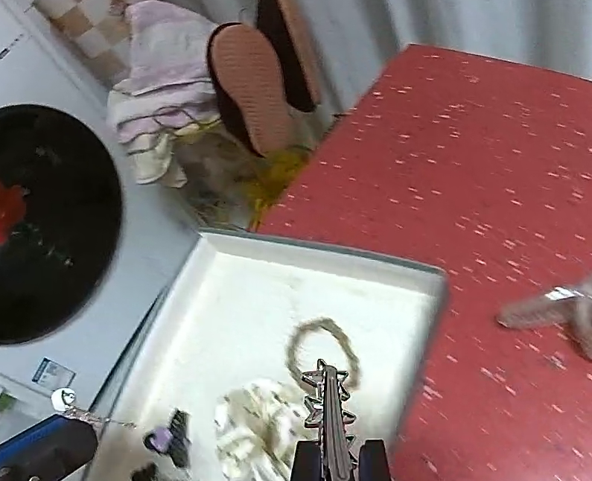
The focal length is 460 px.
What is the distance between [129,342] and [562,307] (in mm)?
1105

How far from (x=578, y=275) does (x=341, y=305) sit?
172 millimetres

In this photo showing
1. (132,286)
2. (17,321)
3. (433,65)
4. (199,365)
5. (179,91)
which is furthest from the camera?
(132,286)

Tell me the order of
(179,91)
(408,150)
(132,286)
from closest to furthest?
(408,150) < (179,91) < (132,286)

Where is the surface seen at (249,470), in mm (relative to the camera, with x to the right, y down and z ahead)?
(-27, 124, 228)

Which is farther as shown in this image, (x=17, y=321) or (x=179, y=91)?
(x=17, y=321)

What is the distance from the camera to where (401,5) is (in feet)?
2.19

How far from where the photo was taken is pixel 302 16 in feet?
2.34

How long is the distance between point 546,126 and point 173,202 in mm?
926

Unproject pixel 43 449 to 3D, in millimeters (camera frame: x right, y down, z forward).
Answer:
(-100, 74, 144)

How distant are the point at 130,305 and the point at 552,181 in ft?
3.29

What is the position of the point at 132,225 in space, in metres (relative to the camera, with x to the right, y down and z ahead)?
(-0.384, -0.046, 1.036)

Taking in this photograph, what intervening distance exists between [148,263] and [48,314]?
286 mm

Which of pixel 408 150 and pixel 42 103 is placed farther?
pixel 42 103

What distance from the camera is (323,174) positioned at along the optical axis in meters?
0.42

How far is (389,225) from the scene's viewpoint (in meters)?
0.36

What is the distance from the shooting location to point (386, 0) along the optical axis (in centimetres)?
67.1

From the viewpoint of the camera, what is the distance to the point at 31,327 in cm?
87.3

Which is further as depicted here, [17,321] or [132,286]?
[132,286]

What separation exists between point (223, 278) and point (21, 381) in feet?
2.63

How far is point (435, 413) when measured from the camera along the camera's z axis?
10.15 inches

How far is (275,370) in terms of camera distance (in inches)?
12.34

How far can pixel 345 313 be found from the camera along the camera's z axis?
320 millimetres
